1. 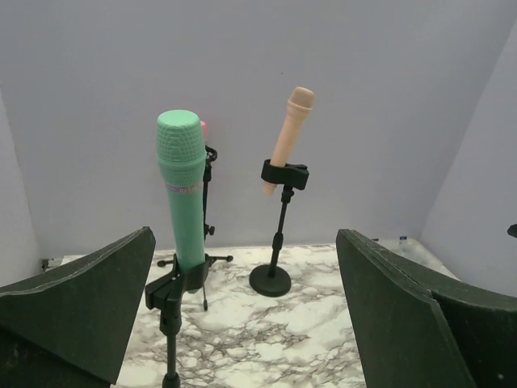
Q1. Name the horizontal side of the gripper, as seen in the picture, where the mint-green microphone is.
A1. Left

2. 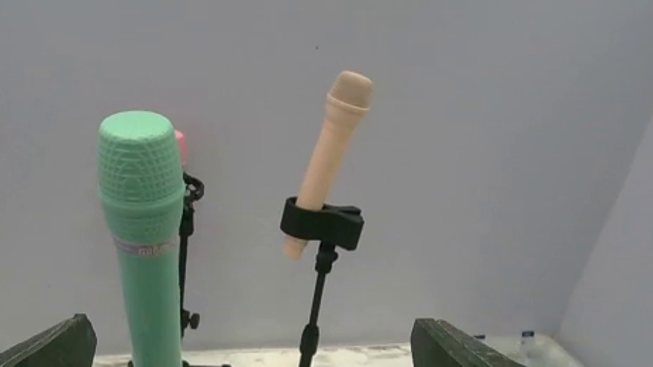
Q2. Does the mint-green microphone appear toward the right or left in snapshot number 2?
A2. Left

